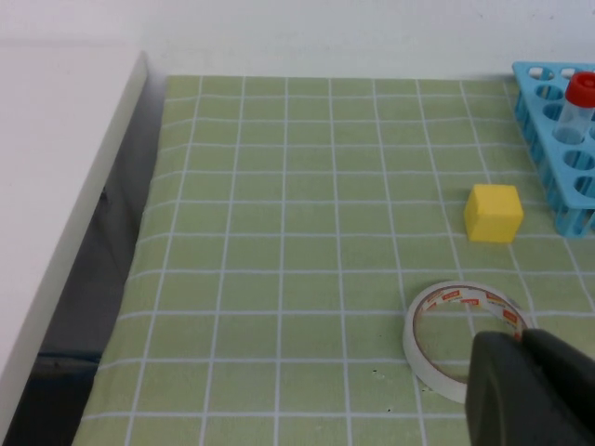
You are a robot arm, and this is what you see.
the tape roll at x=435, y=311 camera range - 46.3 cm.
farther from lens, point x=20, y=275 or point x=81, y=51 - Point x=81, y=51.
distance from camera to point x=46, y=179 - 51.3 cm.
point x=477, y=56 distance from viewpoint - 67.9 cm.
point x=20, y=275–the tape roll at x=435, y=311 distance - 32.6 cm.
closer to viewer point x=502, y=183 vs point x=293, y=59 - Point x=502, y=183.
Distance (point x=502, y=183, point x=46, y=179) - 43.6 cm.
point x=75, y=295 distance to camera - 99.2 cm.
